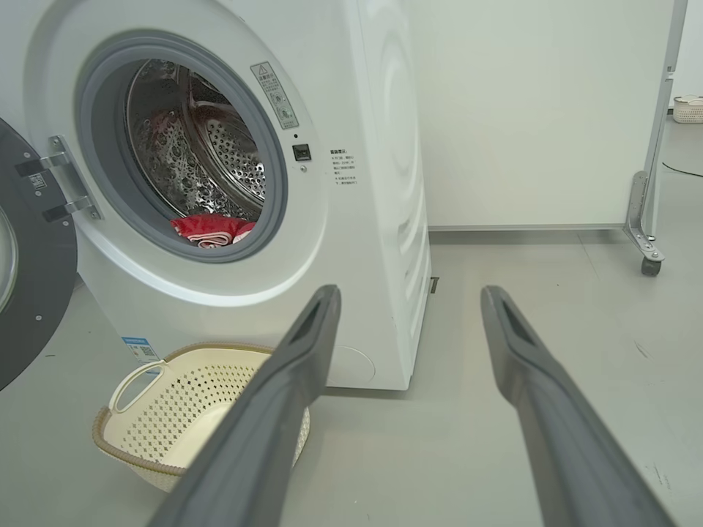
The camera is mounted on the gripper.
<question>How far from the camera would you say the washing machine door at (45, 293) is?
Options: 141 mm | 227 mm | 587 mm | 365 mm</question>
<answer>587 mm</answer>
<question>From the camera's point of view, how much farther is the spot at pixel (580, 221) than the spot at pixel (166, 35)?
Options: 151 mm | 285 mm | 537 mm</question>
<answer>537 mm</answer>
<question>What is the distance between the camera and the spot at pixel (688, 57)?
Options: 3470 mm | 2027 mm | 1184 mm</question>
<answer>2027 mm</answer>
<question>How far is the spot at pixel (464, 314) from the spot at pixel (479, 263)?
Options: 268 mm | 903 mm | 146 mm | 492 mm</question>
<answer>268 mm</answer>
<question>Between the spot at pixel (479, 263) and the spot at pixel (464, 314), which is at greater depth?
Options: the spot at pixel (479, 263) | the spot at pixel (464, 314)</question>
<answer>the spot at pixel (479, 263)</answer>
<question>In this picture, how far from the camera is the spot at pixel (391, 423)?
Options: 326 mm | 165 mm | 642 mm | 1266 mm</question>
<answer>642 mm</answer>
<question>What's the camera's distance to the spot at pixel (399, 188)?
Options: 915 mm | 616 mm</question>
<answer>616 mm</answer>
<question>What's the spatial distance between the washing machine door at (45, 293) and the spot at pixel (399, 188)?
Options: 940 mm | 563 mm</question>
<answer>563 mm</answer>
